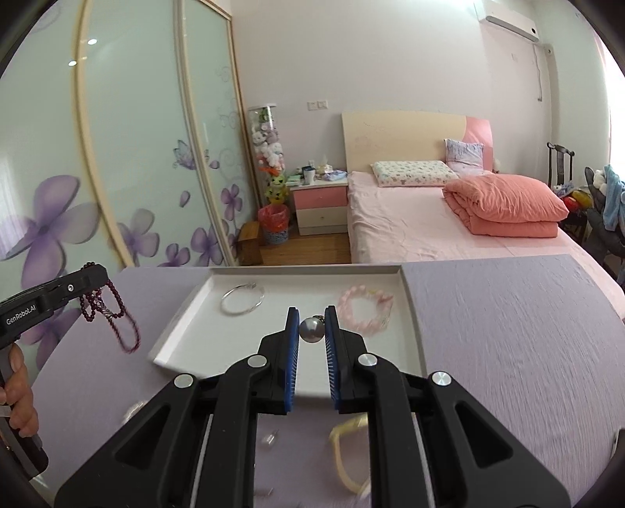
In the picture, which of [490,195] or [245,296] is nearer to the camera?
[245,296]

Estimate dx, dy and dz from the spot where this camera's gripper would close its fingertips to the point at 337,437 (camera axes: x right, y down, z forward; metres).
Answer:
(0.020, 0.118, 0.030)

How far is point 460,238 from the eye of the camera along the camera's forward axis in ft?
3.30

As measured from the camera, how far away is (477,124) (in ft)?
5.42

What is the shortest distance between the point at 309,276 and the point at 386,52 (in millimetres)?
2240

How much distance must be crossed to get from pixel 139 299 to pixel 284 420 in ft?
1.29

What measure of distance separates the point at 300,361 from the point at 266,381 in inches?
8.63

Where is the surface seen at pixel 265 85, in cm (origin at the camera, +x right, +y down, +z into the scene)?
(-42.4, -153.8, 178.3)

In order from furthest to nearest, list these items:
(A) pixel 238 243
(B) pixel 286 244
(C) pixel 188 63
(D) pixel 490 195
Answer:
(B) pixel 286 244
(A) pixel 238 243
(C) pixel 188 63
(D) pixel 490 195

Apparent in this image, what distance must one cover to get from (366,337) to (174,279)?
403 mm

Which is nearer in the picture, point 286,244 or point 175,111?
point 175,111

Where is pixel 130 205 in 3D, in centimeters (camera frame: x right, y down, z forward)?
(-79.7, -21.3, 82.5)

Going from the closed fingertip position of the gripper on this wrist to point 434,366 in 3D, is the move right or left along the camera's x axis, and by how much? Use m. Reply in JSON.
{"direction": "right", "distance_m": 0.140}

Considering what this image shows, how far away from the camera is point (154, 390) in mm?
230

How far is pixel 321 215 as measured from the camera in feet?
6.66

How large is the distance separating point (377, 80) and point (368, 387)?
7.590 feet

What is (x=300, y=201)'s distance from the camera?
198.8 centimetres

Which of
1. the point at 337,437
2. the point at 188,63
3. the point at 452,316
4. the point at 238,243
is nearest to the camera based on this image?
the point at 337,437

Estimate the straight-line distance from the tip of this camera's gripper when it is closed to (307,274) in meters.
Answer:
0.26

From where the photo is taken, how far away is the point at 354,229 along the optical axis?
1.37 metres

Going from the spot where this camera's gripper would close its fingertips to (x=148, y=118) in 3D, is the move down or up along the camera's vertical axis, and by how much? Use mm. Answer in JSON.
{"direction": "up", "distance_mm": 711}

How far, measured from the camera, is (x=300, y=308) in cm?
34.3

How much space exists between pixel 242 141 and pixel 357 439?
2258 mm

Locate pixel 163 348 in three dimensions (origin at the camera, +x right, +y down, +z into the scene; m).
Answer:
(-0.206, 0.132, 0.270)

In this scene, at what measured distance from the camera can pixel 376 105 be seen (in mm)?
1794

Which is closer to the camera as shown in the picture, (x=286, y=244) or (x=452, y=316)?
(x=452, y=316)

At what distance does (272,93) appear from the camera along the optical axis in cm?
182.1
